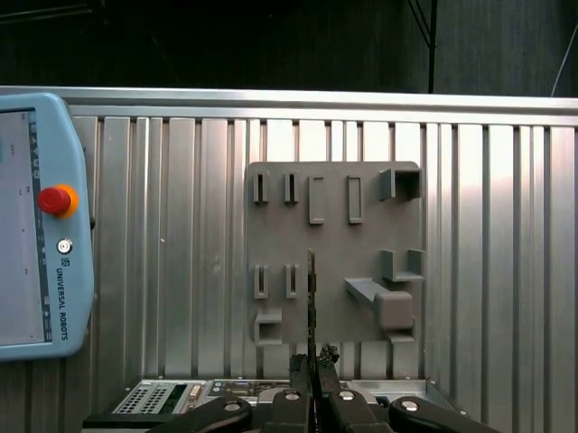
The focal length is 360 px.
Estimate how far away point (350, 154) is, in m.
0.44
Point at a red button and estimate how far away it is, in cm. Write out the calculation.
Location: (55, 200)
Edge pixels: (50, 214), (57, 187)
Span in the image = sqrt((57 - 50)**2 + (214 - 187)**2) = 28 px
Real span ~ 2.8 cm
Distance = focal length * real span / span in the image = 360 * 2.8 / 28 = 36.0 cm
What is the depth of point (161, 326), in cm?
42.9
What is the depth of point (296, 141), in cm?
44.2
